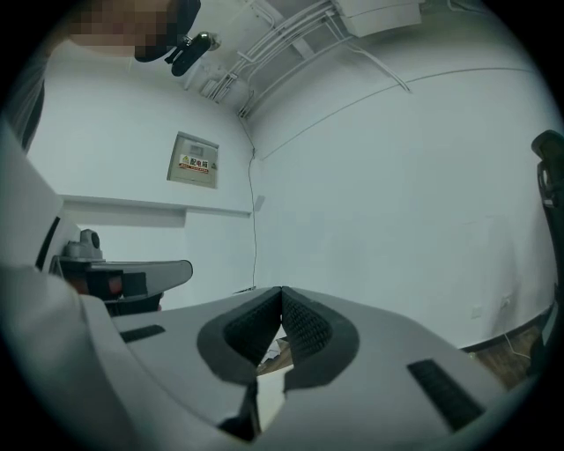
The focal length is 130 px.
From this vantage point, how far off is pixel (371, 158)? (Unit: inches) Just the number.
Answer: 29.4
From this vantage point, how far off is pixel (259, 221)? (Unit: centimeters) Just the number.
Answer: 142.3
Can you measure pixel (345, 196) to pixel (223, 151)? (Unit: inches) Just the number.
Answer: 48.9
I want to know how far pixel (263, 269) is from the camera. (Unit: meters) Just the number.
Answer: 1.367
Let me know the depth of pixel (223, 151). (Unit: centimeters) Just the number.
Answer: 122.0
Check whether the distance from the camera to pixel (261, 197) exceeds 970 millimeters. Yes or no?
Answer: Yes
